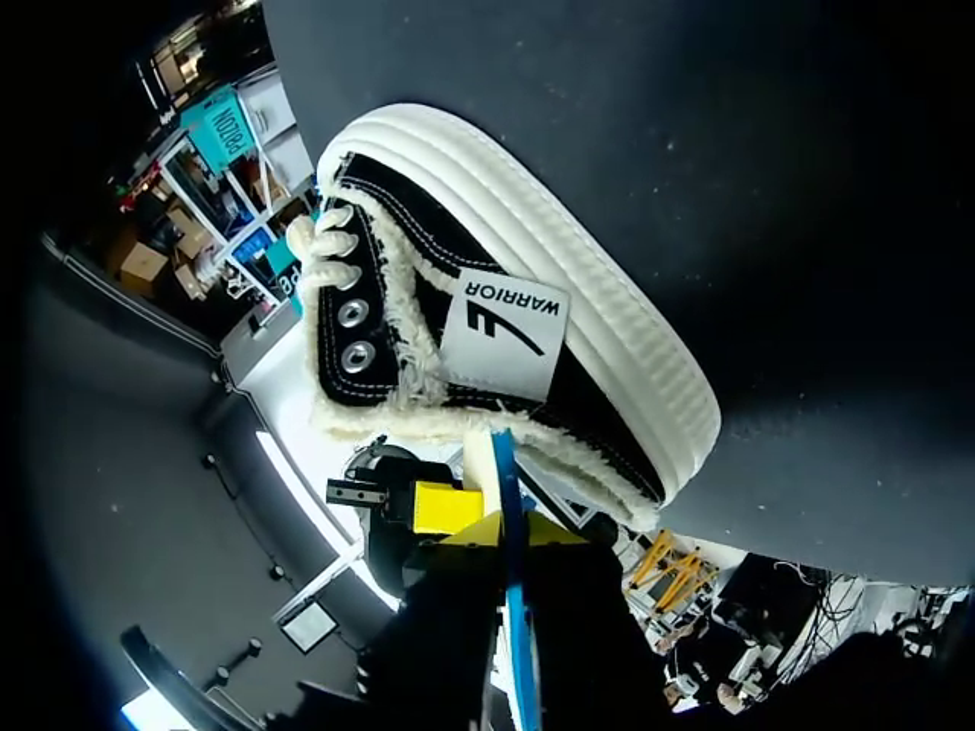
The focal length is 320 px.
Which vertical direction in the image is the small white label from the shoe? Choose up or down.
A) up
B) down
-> B
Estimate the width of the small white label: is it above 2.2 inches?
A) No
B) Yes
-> A
